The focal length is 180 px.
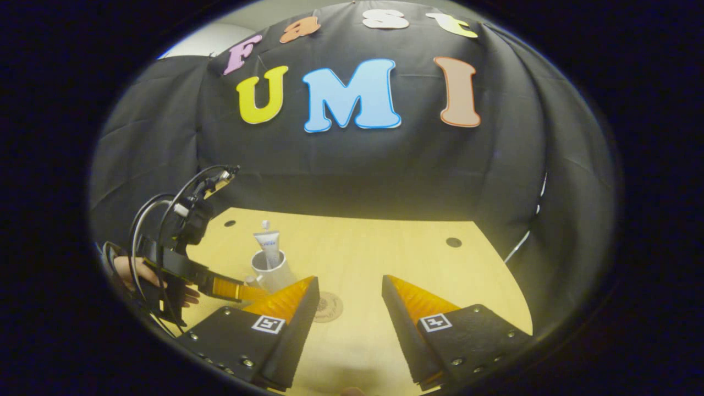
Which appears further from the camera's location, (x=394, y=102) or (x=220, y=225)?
(x=220, y=225)

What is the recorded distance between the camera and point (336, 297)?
0.957 ft

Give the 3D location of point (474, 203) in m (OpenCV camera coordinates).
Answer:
(0.438, 0.003, 0.528)

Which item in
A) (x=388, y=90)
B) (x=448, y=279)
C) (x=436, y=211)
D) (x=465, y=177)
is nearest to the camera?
(x=448, y=279)

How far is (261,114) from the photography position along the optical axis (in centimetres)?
59.6

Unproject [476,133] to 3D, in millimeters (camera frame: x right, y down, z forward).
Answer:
(398, -252, 426)

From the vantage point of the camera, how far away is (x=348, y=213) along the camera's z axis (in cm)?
66.2

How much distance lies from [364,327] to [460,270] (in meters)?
0.268

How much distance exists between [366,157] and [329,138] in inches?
5.94

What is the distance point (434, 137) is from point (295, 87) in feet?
1.817

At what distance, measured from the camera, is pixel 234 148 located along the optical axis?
2.235 ft

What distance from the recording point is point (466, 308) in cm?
6.6

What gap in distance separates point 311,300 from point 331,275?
26.5 centimetres

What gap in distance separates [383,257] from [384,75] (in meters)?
0.617

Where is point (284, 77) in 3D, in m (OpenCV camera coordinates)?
(-0.278, -0.585, 0.513)

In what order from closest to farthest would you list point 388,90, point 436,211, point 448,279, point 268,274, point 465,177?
point 268,274, point 448,279, point 388,90, point 465,177, point 436,211

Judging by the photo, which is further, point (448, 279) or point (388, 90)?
point (388, 90)

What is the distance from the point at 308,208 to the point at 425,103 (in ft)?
1.993

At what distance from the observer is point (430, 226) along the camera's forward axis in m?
0.543

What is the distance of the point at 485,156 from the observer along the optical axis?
448 millimetres

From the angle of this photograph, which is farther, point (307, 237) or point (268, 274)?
point (307, 237)

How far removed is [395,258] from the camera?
411mm

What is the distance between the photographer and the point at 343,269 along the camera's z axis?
0.377m
